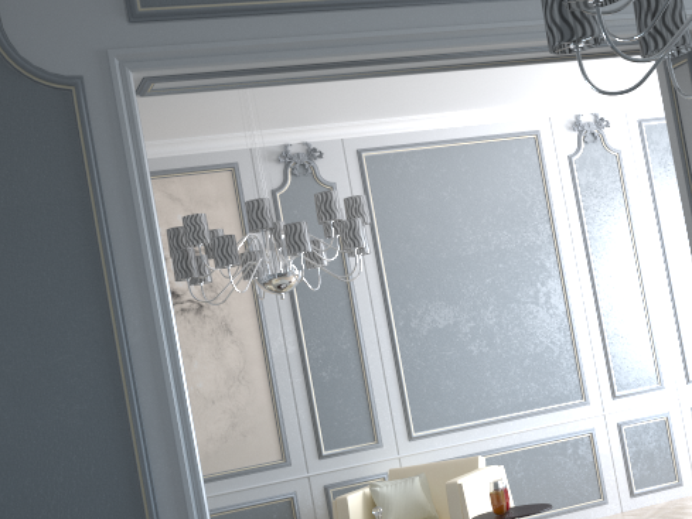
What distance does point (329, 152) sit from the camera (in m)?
7.82

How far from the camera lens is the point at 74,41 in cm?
373

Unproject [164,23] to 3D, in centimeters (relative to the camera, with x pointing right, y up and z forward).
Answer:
(-53, 70, 382)

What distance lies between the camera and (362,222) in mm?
6138

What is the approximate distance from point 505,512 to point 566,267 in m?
2.44

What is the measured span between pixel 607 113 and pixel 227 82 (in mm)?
4915

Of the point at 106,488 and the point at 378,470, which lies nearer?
the point at 106,488

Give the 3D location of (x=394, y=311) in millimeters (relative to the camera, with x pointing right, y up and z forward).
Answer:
(301, -327, 7799)

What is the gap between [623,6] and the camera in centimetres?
245

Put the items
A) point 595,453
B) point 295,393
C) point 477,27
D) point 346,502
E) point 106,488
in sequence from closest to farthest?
point 106,488, point 477,27, point 346,502, point 295,393, point 595,453

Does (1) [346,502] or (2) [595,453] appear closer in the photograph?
(1) [346,502]

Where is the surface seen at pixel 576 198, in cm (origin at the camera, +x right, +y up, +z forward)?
(154, 41, 830)

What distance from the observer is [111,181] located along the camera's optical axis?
370 cm

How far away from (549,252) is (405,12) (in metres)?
4.35

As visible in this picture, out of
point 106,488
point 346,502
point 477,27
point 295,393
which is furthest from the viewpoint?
point 295,393

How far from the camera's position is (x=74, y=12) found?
3.74 metres

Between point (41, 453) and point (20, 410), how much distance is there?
0.13 meters

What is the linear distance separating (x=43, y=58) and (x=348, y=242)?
247cm

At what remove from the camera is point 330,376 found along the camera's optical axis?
7.61 meters

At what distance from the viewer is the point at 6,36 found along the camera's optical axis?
367 cm

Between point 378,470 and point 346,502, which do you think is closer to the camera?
point 346,502

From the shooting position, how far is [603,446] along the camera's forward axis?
8.11 m

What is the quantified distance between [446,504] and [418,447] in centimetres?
69
